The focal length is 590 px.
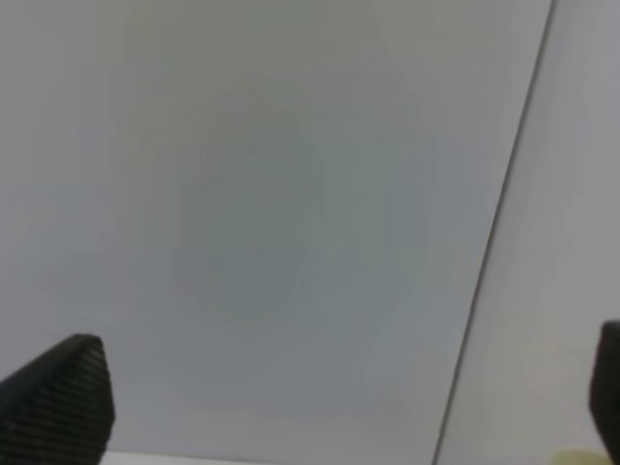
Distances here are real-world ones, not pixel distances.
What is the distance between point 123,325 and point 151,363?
0.04m

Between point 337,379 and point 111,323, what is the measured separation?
0.17m

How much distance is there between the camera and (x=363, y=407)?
0.46 meters

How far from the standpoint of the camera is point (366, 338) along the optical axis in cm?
43.8

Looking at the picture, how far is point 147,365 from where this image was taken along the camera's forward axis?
43.6 centimetres

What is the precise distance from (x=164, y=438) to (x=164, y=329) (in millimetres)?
96

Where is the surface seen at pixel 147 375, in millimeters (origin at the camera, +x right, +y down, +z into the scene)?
(-120, 109, 439)

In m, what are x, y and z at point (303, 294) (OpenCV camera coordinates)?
(-0.004, 0.048, 0.423)

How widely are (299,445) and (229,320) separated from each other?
0.12 metres

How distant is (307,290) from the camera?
0.42m

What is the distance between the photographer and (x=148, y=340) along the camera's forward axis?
1.407 feet

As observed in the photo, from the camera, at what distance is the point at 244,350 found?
0.44 meters

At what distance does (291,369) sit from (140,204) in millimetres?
165

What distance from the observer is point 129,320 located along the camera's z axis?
0.42 meters

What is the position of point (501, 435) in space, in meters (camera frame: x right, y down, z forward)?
(0.153, 0.165, 0.474)

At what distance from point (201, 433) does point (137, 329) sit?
101mm

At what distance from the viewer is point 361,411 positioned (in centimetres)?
46.0

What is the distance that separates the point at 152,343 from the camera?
43.0 cm
